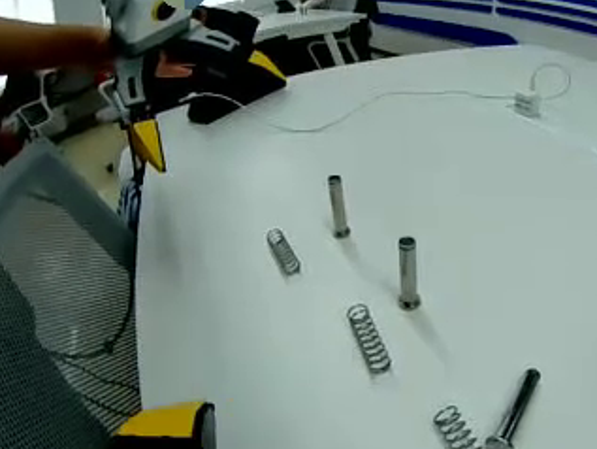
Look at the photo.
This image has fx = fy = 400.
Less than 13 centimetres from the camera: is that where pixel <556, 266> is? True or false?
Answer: False
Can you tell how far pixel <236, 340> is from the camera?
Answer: 28.7 centimetres
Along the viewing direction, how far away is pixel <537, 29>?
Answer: 216.5 centimetres
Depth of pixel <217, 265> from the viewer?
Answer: 36.6 centimetres
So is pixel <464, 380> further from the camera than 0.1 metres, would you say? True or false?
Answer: True
